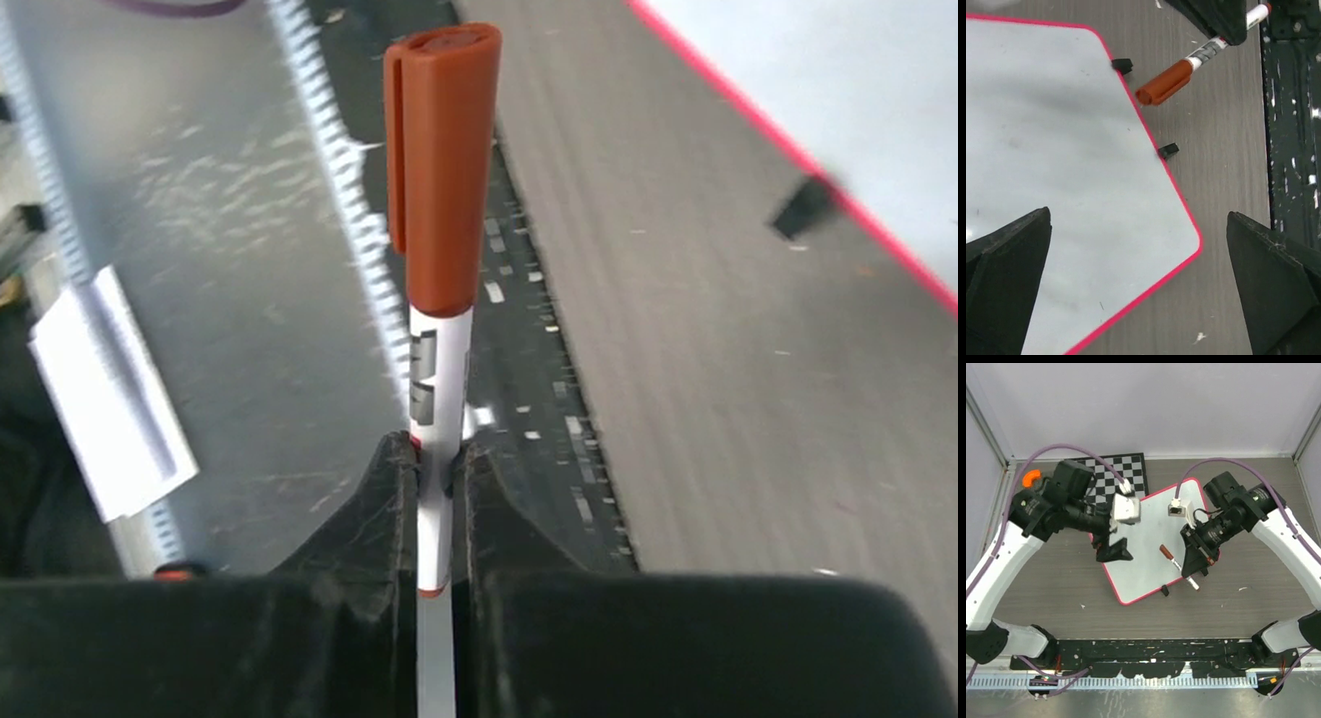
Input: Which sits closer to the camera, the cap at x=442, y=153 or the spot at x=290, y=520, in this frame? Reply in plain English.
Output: That's the cap at x=442, y=153.
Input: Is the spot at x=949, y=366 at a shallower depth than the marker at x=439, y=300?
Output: nope
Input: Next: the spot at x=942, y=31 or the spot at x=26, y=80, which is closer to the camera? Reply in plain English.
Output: The spot at x=942, y=31 is in front.
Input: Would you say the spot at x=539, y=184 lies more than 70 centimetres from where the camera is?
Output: nope
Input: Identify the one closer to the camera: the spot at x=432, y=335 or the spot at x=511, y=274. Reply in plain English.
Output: The spot at x=432, y=335 is the nearer one.
